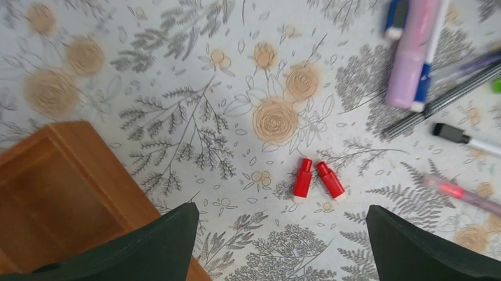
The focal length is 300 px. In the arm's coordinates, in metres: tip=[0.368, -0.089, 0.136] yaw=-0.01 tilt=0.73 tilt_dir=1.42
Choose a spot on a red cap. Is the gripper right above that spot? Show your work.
Red cap: pixel (304, 176)
Going straight down, the gripper lands at: (267, 170)
Gap right in the picture ~ 0.031 m
Gap up in the picture ~ -0.004 m
Picture right, in the arm's axes = (cos(yaw), sin(yaw)) = (cos(-0.01), sin(-0.01)) = (1.000, -0.010)
Picture up, in the arm's axes = (-sin(yaw), cos(yaw)) = (0.010, 1.000)
Move = gap right * picture right + gap up * picture up = 0.031 * (1.000, -0.010) + (-0.004) * (0.010, 1.000) = (0.031, -0.004) m
Target = tip + move = (0.368, -0.089) + (0.031, -0.004) = (0.399, -0.093) m
Length of the move = sqrt(0.031**2 + (-0.004)**2) = 0.031 m
Lined up (within 0.02 m)? 0.031 >= 0.02, so no
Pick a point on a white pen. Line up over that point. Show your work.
White pen: pixel (443, 131)
Going straight down, the gripper lands at: (267, 170)
Gap right in the picture ~ 0.159 m
Gap up in the picture ~ 0.037 m
Picture right, in the arm's axes = (cos(yaw), sin(yaw)) = (cos(-0.01), sin(-0.01)) = (1.000, -0.010)
Picture up, in the arm's axes = (-sin(yaw), cos(yaw)) = (0.010, 1.000)
Move = gap right * picture right + gap up * picture up = 0.159 * (1.000, -0.010) + 0.037 * (0.010, 1.000) = (0.159, 0.035) m
Target = tip + move = (0.368, -0.089) + (0.159, 0.035) = (0.527, -0.054) m
Length of the move = sqrt(0.159**2 + 0.035**2) = 0.163 m
Lined up before moving (within 0.02 m)? 0.163 >= 0.02, so no
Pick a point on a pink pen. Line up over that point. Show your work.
Pink pen: pixel (411, 54)
Going straight down, the gripper lands at: (267, 170)
Gap right in the picture ~ 0.118 m
Gap up in the picture ~ 0.100 m
Picture right, in the arm's axes = (cos(yaw), sin(yaw)) = (cos(-0.01), sin(-0.01)) = (1.000, -0.010)
Picture up, in the arm's axes = (-sin(yaw), cos(yaw)) = (0.010, 1.000)
Move = gap right * picture right + gap up * picture up = 0.118 * (1.000, -0.010) + 0.100 * (0.010, 1.000) = (0.119, 0.099) m
Target = tip + move = (0.368, -0.089) + (0.119, 0.099) = (0.487, 0.010) m
Length of the move = sqrt(0.119**2 + 0.099**2) = 0.155 m
Lined up before moving (within 0.02 m)? 0.155 >= 0.02, so no
